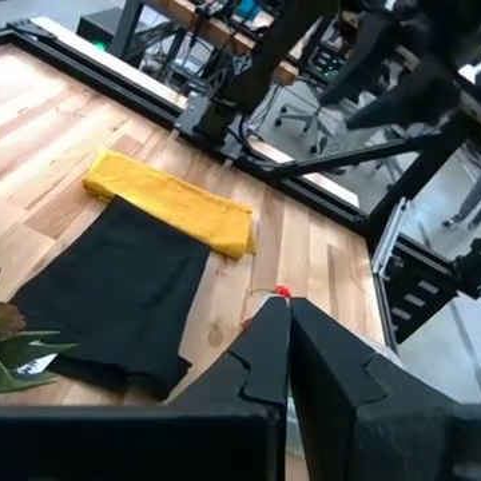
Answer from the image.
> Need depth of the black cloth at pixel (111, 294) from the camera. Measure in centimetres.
Approx. 43.8 cm
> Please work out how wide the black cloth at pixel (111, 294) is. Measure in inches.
Approx. 5.9 in
